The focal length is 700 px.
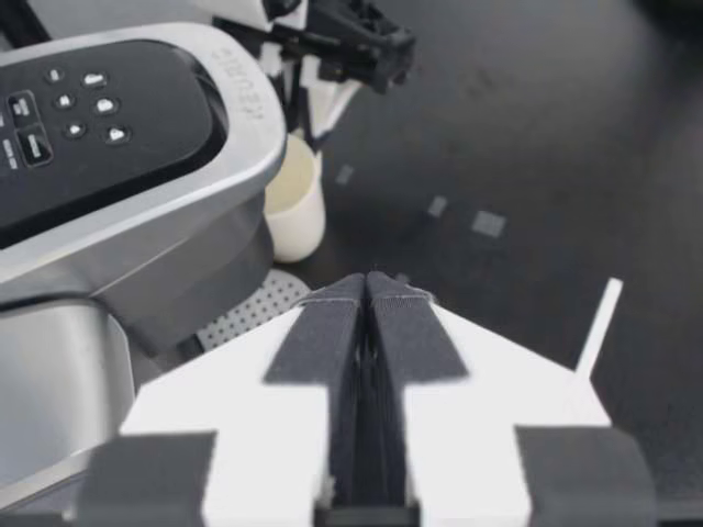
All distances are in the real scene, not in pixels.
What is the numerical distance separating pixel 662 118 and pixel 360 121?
0.261 meters

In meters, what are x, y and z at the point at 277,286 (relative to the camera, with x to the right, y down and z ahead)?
(-0.073, 0.020, 0.537)

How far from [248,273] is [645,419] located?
31.2 cm

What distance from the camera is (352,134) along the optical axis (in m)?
0.625

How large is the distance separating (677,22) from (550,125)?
0.165m

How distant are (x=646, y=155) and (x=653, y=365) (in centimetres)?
18.3

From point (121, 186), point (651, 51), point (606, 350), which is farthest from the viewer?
point (651, 51)

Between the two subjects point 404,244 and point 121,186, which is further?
point 404,244

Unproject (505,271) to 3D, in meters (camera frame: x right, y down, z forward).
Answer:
(0.104, 0.009, 0.551)

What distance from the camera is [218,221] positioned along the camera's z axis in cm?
28.1

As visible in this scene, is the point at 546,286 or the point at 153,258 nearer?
the point at 153,258

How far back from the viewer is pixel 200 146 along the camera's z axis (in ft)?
0.867

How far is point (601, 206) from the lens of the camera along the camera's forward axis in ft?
1.861

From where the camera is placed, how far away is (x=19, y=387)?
23.5 cm

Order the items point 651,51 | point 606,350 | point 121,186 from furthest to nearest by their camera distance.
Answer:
1. point 651,51
2. point 606,350
3. point 121,186

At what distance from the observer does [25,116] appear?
0.262m

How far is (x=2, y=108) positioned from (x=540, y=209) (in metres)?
0.414

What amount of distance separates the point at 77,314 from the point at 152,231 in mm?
40

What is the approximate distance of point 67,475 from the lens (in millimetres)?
227

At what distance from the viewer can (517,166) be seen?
59.2 centimetres

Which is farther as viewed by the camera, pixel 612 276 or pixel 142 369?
pixel 612 276

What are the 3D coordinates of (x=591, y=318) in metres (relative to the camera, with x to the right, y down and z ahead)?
(0.164, 0.045, 0.528)

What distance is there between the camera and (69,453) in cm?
22.9
